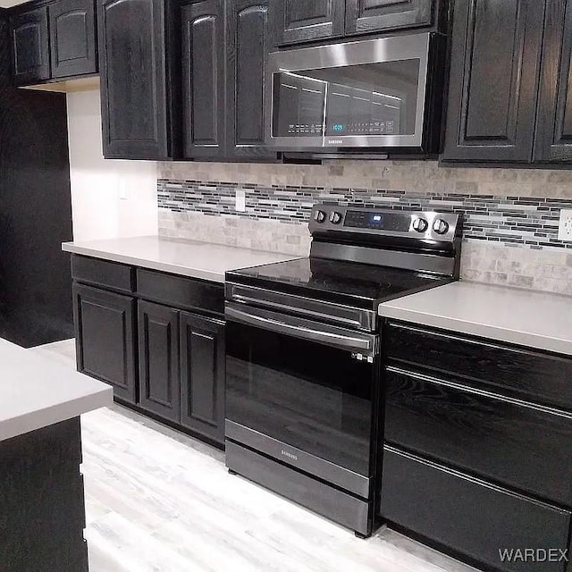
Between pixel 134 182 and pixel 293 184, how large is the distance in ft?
4.40

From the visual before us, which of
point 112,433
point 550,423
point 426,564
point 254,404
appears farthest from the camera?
point 112,433

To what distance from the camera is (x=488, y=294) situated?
7.34 ft

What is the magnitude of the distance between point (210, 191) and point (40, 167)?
1.56 metres

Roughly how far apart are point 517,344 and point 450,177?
94 centimetres

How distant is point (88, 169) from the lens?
4.26 meters

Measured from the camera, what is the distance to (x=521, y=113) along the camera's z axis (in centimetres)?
201

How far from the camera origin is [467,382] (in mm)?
1909

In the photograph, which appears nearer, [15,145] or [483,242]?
[483,242]

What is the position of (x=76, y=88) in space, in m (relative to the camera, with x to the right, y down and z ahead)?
(-1.41, -1.33, 4.06)

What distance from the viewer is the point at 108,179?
13.5 feet

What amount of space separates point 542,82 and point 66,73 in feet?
8.98

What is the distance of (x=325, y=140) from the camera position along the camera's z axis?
2.45 m

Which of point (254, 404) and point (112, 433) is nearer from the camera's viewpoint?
point (254, 404)

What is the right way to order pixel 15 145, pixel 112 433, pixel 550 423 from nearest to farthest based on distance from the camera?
pixel 550 423 → pixel 112 433 → pixel 15 145

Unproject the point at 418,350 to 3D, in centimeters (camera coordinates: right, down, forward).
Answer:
(44, 21, 200)

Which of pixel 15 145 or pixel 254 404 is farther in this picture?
pixel 15 145

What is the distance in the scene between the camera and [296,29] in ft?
8.20

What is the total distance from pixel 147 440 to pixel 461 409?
1677 mm

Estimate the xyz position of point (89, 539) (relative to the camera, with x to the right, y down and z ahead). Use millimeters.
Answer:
(-726, 937, 2232)

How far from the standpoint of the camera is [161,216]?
376cm

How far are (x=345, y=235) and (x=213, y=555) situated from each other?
4.74ft

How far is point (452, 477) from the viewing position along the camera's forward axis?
1.98 metres
